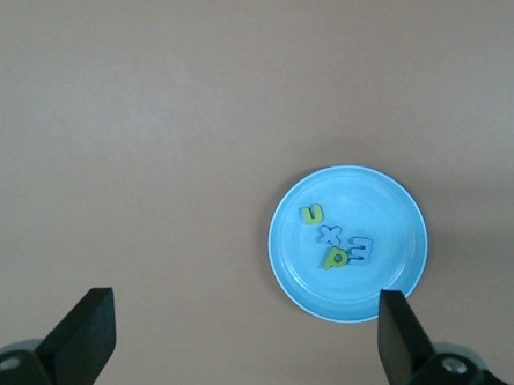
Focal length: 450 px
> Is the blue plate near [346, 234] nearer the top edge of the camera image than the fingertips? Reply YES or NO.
YES
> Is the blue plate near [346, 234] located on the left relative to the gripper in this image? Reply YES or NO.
NO
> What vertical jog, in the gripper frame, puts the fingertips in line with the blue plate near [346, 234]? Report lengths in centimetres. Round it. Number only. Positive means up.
-9
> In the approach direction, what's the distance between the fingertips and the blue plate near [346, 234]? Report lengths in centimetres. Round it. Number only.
42
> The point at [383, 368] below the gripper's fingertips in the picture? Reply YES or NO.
YES
